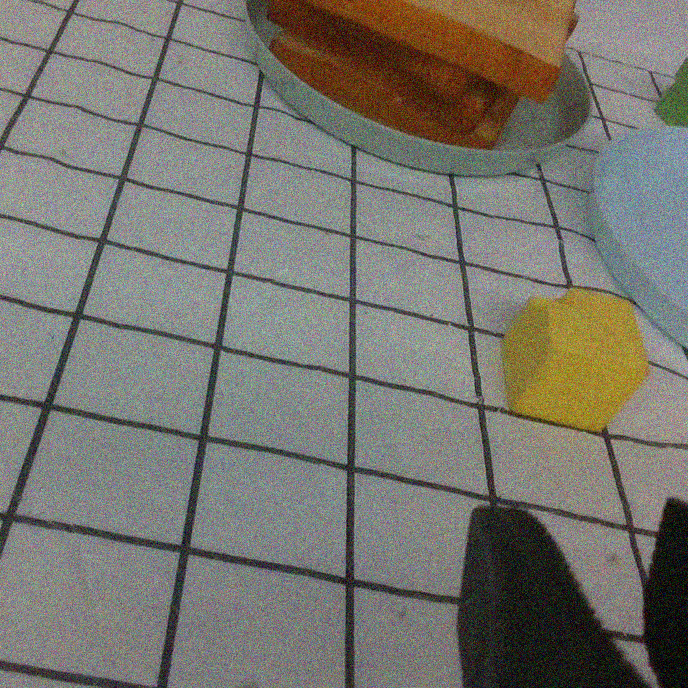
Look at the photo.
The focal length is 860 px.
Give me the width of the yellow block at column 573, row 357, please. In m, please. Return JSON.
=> {"answer_m": 0.054}
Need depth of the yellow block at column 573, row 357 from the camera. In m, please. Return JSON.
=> {"answer_m": 0.294}
